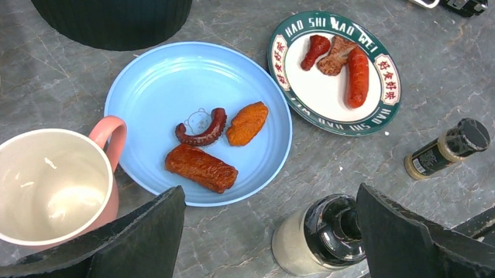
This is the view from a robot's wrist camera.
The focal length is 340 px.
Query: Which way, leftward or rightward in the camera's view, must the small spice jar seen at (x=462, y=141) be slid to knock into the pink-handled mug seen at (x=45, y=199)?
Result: leftward
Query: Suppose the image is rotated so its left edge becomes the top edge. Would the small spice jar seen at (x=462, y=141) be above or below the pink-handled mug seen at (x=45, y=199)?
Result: below
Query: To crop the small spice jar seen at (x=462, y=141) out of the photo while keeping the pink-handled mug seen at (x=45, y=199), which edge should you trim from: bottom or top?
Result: top
